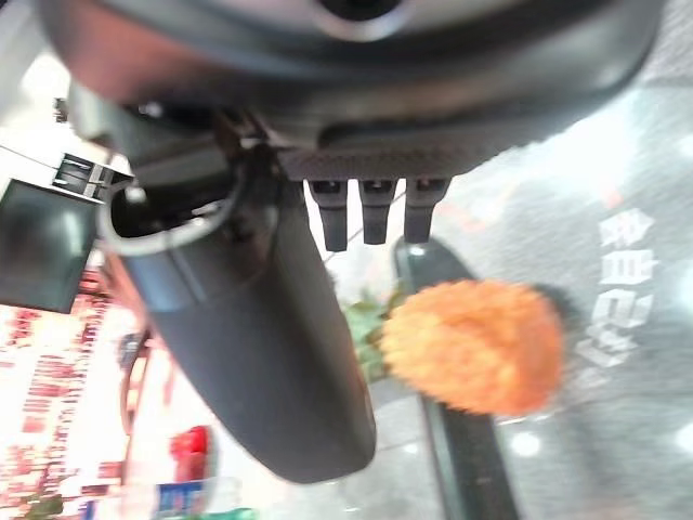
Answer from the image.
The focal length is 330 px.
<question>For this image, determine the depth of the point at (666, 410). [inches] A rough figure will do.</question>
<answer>About 7in from the camera.</answer>
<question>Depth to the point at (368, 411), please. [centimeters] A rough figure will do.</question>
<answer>Roughly 9cm from the viewpoint.</answer>
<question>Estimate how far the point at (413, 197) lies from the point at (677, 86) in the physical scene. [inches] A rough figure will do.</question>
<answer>8in or so.</answer>
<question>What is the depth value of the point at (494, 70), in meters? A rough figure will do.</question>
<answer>Approximately 0.04m.</answer>
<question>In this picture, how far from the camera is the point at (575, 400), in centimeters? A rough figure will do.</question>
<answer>It's roughly 21cm from the lens.</answer>
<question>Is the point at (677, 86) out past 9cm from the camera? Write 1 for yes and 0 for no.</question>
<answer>1</answer>
